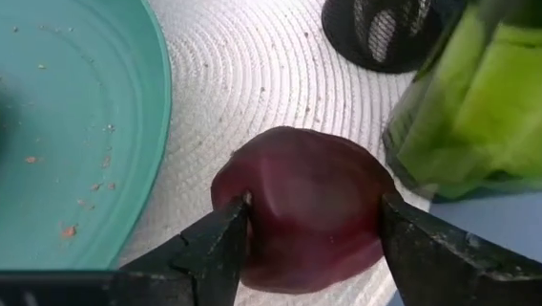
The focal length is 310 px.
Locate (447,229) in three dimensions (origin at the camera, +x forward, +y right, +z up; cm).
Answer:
(7.4, 4.3, -1.9)

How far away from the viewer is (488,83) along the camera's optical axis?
3.66 inches

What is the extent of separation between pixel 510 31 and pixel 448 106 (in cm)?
3.3

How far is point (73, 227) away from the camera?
142mm

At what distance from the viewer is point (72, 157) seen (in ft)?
0.510

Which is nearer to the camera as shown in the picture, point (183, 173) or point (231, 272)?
point (231, 272)

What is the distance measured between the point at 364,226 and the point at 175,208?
3.79 inches

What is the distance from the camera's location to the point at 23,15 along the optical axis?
0.184 metres

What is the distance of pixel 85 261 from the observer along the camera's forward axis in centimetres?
13.4

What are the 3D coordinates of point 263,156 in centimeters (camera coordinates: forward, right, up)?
(10.2, -0.2, -0.1)

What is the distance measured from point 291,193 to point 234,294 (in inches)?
1.31

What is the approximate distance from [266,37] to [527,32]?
145 millimetres

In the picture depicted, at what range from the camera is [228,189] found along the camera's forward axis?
0.107 m

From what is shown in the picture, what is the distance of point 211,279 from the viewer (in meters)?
0.069

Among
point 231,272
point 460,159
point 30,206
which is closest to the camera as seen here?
point 231,272

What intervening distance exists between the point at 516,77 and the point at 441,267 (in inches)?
2.33

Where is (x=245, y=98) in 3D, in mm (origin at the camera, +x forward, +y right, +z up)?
(180, -14, 31)

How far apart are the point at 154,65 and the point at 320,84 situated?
0.093 metres

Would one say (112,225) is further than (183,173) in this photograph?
No

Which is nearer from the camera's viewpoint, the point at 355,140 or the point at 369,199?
the point at 369,199

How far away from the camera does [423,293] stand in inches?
2.95

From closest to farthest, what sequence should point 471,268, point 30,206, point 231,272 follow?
point 471,268
point 231,272
point 30,206

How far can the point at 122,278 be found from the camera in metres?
0.038
